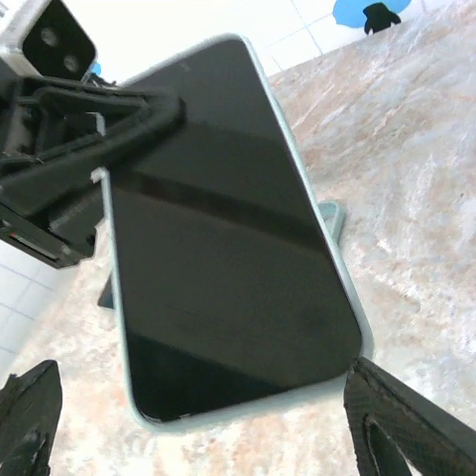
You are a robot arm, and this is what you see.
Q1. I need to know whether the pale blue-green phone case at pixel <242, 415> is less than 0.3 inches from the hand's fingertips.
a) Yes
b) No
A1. b) No

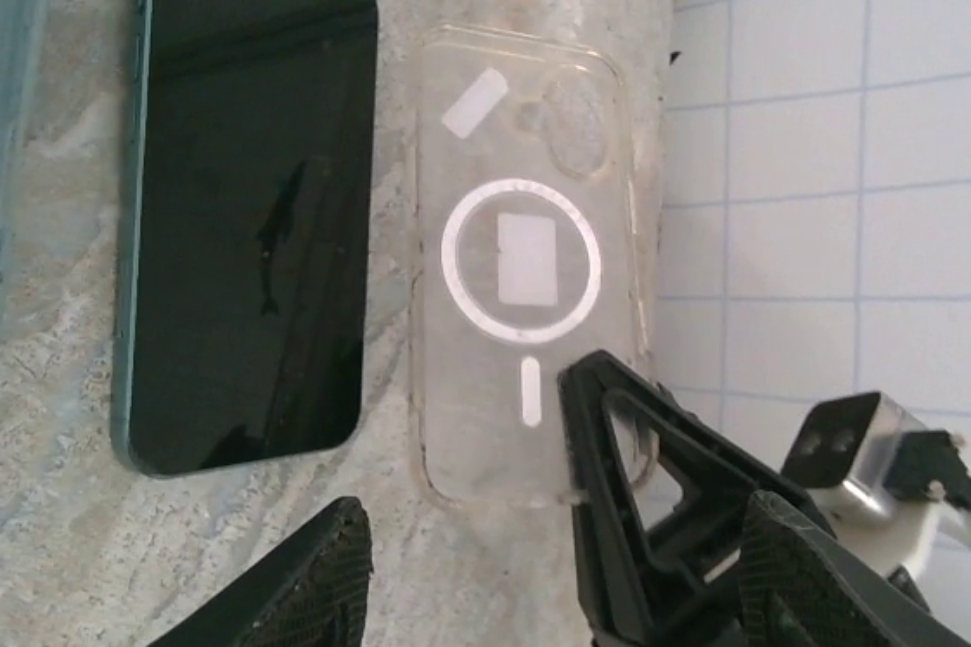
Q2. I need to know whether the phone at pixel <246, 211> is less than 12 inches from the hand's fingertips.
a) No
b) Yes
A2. b) Yes

